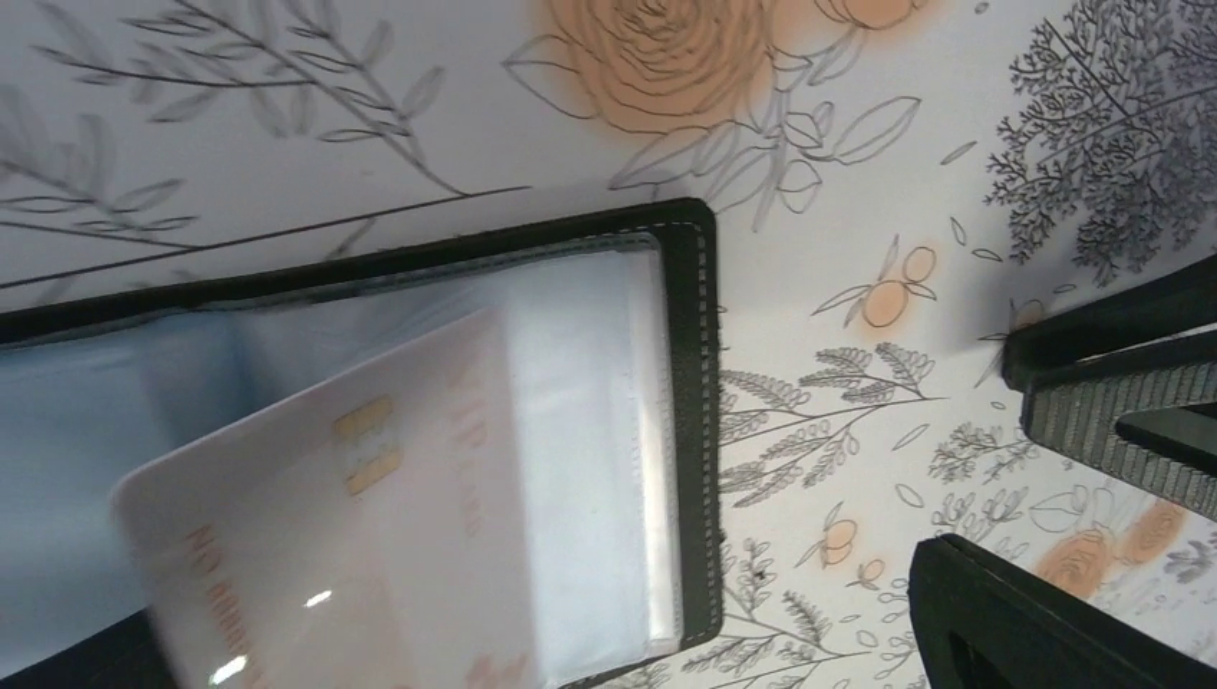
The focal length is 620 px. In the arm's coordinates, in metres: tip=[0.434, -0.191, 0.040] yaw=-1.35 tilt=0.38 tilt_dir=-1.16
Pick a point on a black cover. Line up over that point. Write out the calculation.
Black cover: pixel (115, 661)
Spot straight below the gripper: (570, 476)
Error right in the picture ≈ -0.056 m
Error up in the picture ≈ 0.018 m, ignoring height (the point only appears below the landing spot because of the viewpoint)
Picture right, in the arm's axes = (cos(yaw), sin(yaw)) = (cos(-1.35), sin(-1.35)) = (0.219, -0.976)
Picture up, in the arm's axes = (-sin(yaw), cos(yaw)) = (0.976, 0.219)
Move = error right · picture right + error up · picture up = -0.056 · (0.219, -0.976) + 0.018 · (0.976, 0.219) = (0.005, 0.059) m
New position = tip + move = (0.434, -0.191) + (0.005, 0.059) = (0.439, -0.132) m
Distance to move = √(0.005² + 0.059²) = 0.059 m
Lined up before moving (within 0.02 m)? 0.059 ≥ 0.02, so no
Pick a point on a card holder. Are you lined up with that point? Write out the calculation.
Card holder: pixel (589, 286)
Spot straight below the gripper: (570, 476)
Error right in the picture ≈ 0.005 m
Error up in the picture ≈ 0.037 m
Picture right, in the arm's axes = (cos(yaw), sin(yaw)) = (cos(-1.35), sin(-1.35)) = (0.219, -0.976)
Picture up, in the arm's axes = (-sin(yaw), cos(yaw)) = (0.976, 0.219)
Move = error right · picture right + error up · picture up = 0.005 · (0.219, -0.976) + 0.037 · (0.976, 0.219) = (0.037, 0.003) m
New position = tip + move = (0.434, -0.191) + (0.037, 0.003) = (0.471, -0.188) m
Distance to move = √(0.037² + 0.003²) = 0.037 m
Lined up (within 0.02 m)? 0.037 ≥ 0.02, so no
